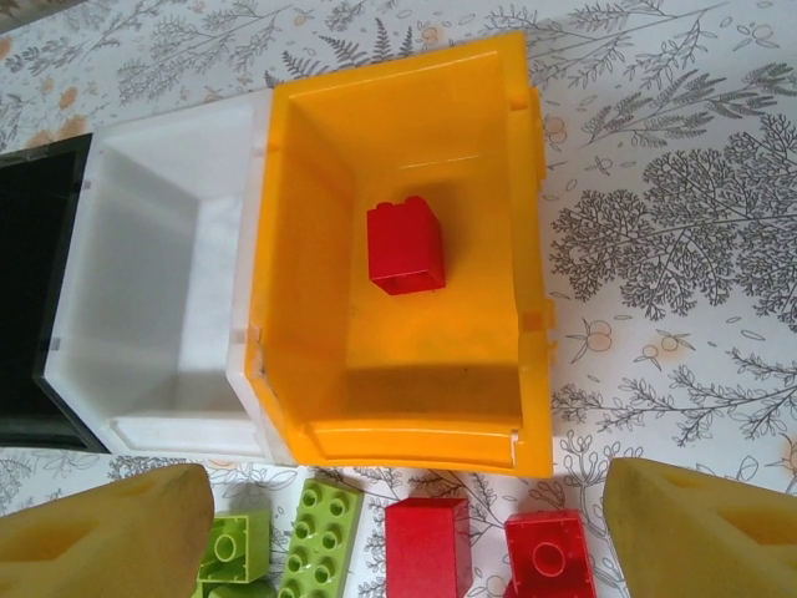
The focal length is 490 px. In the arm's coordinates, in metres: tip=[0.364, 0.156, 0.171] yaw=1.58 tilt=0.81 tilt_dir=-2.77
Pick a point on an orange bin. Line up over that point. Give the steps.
Orange bin: pixel (366, 376)
Where the gripper would land: (506, 464)
Offset right in the picture ≈ -0.076 m
Offset up in the picture ≈ 0.045 m
Picture right, in the arm's axes = (cos(yaw), sin(yaw)) = (cos(1.58), sin(1.58)) = (-0.009, 1.000)
Picture up, in the arm's axes = (-sin(yaw), cos(yaw)) = (-1.000, -0.009)
Move = offset right * picture right + offset up * picture up = -0.076 * (-0.009, 1.000) + 0.045 * (-1.000, -0.009) = (-0.044, -0.076) m
Target = tip + move = (0.364, 0.156) + (-0.044, -0.076) = (0.320, 0.080) m
Distance to move = sqrt((-0.044)^2 + (-0.076)^2) = 0.088 m
Lined up before the move (within 0.02 m)? 0.088 >= 0.02, so no
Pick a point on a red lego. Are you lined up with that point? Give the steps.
Red lego: pixel (405, 239)
Where the gripper would land: (506, 464)
Offset right in the picture ≈ -0.040 m
Offset up in the picture ≈ 0.105 m
Picture right, in the arm's axes = (cos(yaw), sin(yaw)) = (cos(1.58), sin(1.58)) = (-0.009, 1.000)
Picture up, in the arm's axes = (-sin(yaw), cos(yaw)) = (-1.000, -0.009)
Move = offset right * picture right + offset up * picture up = -0.040 * (-0.009, 1.000) + 0.105 * (-1.000, -0.009) = (-0.105, -0.041) m
Target = tip + move = (0.364, 0.156) + (-0.105, -0.041) = (0.259, 0.115) m
Distance to move = sqrt((-0.105)^2 + (-0.041)^2) = 0.113 m
Lined up (within 0.02 m)? 0.113 >= 0.02, so no
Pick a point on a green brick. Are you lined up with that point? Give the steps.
Green brick: pixel (328, 513)
Where the gripper would land: (506, 464)
Offset right in the picture ≈ -0.094 m
Offset up in the picture ≈ -0.024 m
Picture right, in the arm's axes = (cos(yaw), sin(yaw)) = (cos(1.58), sin(1.58)) = (-0.009, 1.000)
Picture up, in the arm's axes = (-sin(yaw), cos(yaw)) = (-1.000, -0.009)
Move = offset right * picture right + offset up * picture up = -0.094 * (-0.009, 1.000) + (-0.024) * (-1.000, -0.009) = (0.025, -0.094) m
Target = tip + move = (0.364, 0.156) + (0.025, -0.094) = (0.389, 0.062) m
Distance to move = sqrt(0.025^2 + (-0.094)^2) = 0.097 m
Lined up (within 0.02 m)? 0.097 >= 0.02, so no
